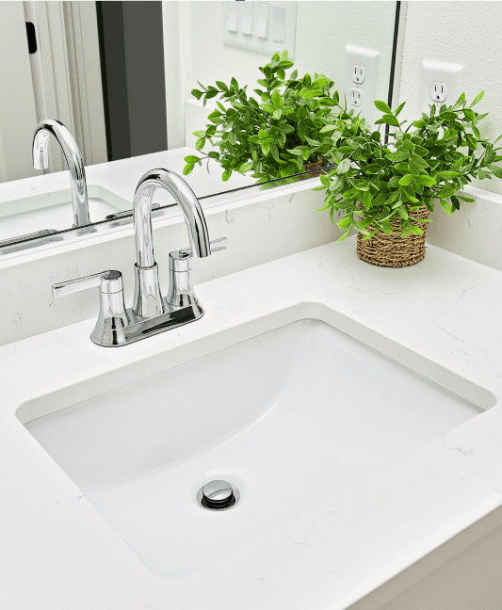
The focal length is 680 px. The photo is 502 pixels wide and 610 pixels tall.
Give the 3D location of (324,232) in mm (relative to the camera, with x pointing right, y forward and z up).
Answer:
(136, 1256, 135)

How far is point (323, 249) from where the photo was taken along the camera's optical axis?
125 cm

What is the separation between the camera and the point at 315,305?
1.07m

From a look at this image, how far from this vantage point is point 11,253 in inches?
36.5

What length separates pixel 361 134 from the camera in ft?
3.68

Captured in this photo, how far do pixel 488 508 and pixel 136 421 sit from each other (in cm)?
47

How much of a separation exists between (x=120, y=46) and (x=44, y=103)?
0.14 meters

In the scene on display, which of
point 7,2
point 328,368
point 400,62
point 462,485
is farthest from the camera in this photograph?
point 400,62

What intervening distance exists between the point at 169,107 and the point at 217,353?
0.39m

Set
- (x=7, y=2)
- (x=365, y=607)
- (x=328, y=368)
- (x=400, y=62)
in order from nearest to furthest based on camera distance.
1. (x=365, y=607)
2. (x=7, y=2)
3. (x=328, y=368)
4. (x=400, y=62)

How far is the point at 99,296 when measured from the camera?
951mm

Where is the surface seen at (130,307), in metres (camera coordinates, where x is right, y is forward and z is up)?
(-0.18, 1.04, 0.00)

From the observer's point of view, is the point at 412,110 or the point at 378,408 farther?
the point at 412,110

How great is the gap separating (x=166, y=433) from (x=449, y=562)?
1.39 ft

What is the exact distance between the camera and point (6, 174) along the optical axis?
2.97ft

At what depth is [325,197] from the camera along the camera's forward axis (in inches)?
45.5

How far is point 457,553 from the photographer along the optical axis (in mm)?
671

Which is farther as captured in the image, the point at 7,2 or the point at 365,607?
the point at 7,2

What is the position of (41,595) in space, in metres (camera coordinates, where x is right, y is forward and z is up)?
(-0.18, 0.58, -0.25)

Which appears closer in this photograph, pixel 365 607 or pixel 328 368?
pixel 365 607

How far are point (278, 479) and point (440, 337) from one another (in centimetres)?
31

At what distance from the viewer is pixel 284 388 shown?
105 cm

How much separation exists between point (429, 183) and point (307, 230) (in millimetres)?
267
